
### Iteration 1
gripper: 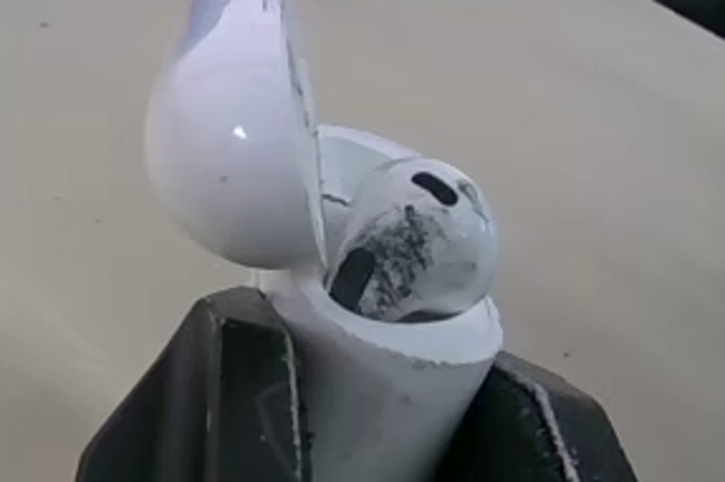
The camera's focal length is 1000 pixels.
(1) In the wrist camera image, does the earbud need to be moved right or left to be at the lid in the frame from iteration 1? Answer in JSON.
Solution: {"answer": "left"}

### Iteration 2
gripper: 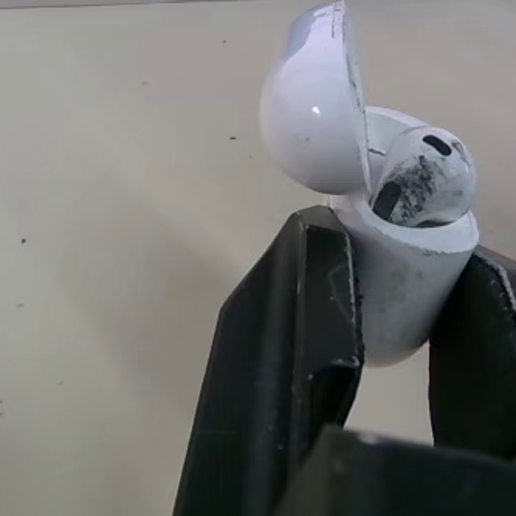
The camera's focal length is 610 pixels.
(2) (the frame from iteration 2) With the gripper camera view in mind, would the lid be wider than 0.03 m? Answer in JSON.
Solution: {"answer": false}
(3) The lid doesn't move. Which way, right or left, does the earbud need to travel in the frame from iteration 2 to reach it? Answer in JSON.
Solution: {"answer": "left"}
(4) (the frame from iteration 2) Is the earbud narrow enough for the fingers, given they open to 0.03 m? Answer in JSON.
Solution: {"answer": true}
